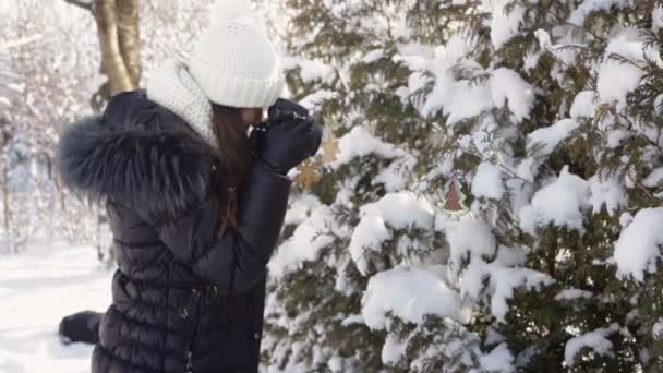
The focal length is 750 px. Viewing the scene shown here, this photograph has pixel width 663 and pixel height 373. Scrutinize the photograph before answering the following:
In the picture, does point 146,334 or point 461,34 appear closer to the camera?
point 146,334

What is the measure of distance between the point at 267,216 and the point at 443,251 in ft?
5.26

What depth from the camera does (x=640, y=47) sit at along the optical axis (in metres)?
2.34

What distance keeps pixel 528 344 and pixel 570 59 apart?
1.17 metres

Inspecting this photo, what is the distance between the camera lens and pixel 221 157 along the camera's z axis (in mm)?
2014

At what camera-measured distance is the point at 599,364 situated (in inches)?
110

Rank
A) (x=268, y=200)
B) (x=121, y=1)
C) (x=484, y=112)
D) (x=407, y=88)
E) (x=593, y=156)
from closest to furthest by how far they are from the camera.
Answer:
(x=268, y=200) → (x=593, y=156) → (x=484, y=112) → (x=407, y=88) → (x=121, y=1)

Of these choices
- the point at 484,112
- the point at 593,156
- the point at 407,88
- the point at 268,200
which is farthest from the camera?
the point at 407,88

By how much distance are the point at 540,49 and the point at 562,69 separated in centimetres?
11

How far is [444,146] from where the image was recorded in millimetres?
3041

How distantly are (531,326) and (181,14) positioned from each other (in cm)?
1576

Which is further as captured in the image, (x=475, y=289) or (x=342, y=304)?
(x=342, y=304)

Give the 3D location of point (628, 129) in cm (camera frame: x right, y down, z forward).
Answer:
(93, -18, 236)

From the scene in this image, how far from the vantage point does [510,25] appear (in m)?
2.87

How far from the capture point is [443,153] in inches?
119

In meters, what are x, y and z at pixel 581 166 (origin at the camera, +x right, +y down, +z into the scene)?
(0.95, -0.08, 2.85)

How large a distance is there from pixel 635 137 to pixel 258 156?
1186 mm

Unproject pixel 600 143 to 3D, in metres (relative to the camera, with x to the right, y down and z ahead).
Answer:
(0.87, -0.14, 2.44)

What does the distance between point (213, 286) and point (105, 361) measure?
1.28 feet

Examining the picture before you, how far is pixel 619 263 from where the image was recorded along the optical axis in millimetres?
2195

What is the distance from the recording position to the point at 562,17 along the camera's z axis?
9.49ft

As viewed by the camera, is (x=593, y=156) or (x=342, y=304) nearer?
(x=593, y=156)

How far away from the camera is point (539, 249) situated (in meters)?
3.02
